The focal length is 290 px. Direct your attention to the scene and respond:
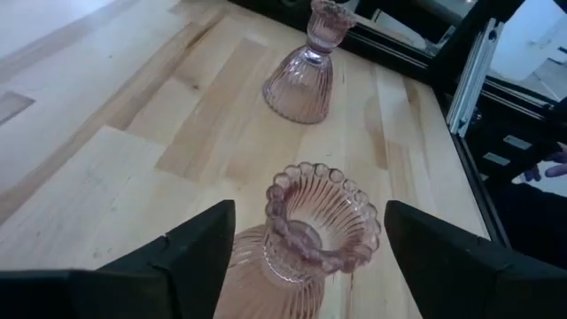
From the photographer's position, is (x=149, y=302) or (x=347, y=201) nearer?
(x=149, y=302)

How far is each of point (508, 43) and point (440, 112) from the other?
2967 mm

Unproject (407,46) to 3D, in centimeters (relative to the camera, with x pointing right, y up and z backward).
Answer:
(19.2, 18.3, -45.1)

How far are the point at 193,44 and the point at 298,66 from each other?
117 millimetres

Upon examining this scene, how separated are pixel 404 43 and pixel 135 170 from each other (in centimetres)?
43.9

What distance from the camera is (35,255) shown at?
133mm

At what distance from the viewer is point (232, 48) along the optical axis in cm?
31.2

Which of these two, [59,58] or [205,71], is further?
[205,71]

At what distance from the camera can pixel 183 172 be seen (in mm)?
189

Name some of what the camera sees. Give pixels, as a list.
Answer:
- ribbed pink glass holder (305, 252)

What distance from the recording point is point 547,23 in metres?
2.341

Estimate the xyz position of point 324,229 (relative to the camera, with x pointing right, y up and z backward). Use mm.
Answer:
(18, -31, -133)

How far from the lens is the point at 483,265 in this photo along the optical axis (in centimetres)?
6.1

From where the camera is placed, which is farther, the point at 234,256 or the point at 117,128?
the point at 117,128

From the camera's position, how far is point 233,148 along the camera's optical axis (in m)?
0.217

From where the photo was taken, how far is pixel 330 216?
0.131 m

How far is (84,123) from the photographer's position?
7.39 inches

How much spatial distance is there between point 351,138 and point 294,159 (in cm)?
7.4
